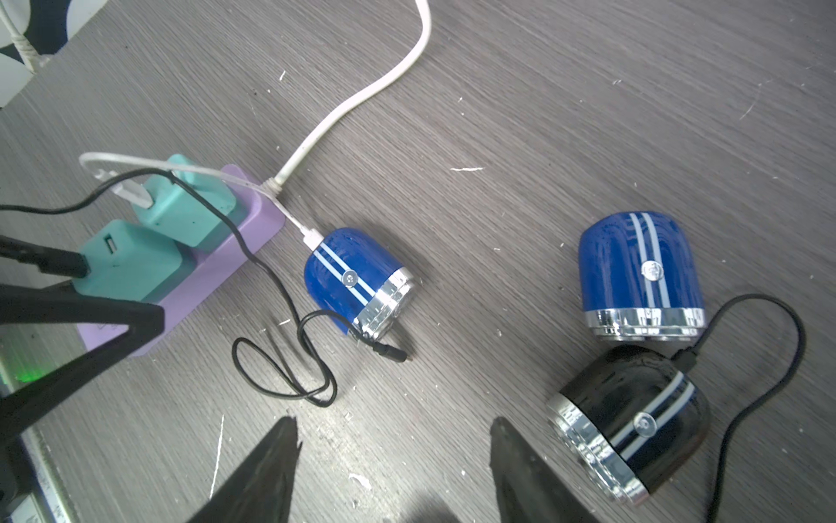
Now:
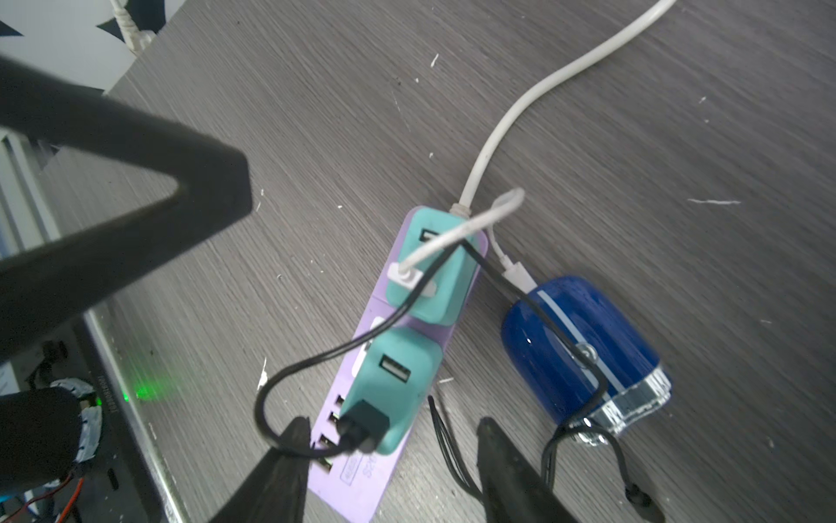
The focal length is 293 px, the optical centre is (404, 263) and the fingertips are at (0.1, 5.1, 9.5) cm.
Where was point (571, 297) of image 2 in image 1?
[339, 241]
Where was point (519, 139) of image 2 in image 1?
[342, 133]
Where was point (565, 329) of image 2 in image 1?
[336, 265]
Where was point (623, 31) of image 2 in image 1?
[411, 52]
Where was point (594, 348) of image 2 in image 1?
[355, 273]
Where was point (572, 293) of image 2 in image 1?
[339, 238]
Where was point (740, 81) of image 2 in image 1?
[483, 86]
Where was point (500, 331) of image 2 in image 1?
[304, 280]
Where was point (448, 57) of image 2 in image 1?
[292, 73]
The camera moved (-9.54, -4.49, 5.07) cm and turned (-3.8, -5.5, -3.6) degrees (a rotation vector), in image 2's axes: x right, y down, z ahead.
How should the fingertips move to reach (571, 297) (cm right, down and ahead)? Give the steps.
Match in image 1: (339, 241)
Lens distortion: small
Corrected for the turn = (339, 241) rotated by (3.8, 5.5, 3.6) degrees = (370, 219)
Parallax in x = 370 - 571 = -201 px
Pixels from centre = 370 - 404 = -34 px
Depth = (focal length × move right - pixels from centre × move ahead) / parallax = (293 × (-9.54) - (-34) × 5.07) / (-201) = (-2795.22 - (-172.38)) / (-201) = -2622.84 / (-201) = 13.0 cm
Right of the camera = (x - centre x) × depth / focal length = (571 - 404) × 13.0 / 293 = 7.4 cm
Down from the camera = (y - centre y) × depth / focal length = (297 - 263) × 13.0 / 293 = 1.5 cm
Offset = (right, down, depth) - fingertips = (7.4, 1.5, 13.0) - (0.1, 5.1, 9.5) = (7.3, -3.6, 3.5) cm
Between the fingers? no
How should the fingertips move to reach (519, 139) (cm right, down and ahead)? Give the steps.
Match in image 1: (342, 133)
Lens distortion: small
Corrected for the turn = (342, 133) rotated by (3.8, 5.5, 3.6) degrees = (378, 108)
Parallax in x = 378 - 519 = -141 px
Pixels from centre = 378 - 404 = -26 px
Depth = (focal length × move right - pixels from centre × move ahead) / parallax = (293 × (-9.54) - (-26) × 5.07) / (-141) = (-2795.22 - (-131.82)) / (-141) = -2663.4 / (-141) = 18.9 cm
Right of the camera ≈ 7.5 cm
Down from the camera ≈ -7.4 cm
Offset = (right, down, depth) - fingertips = (7.5, -7.4, 18.9) - (0.1, 5.1, 9.5) = (7.4, -12.5, 9.4) cm
Between the fingers? no
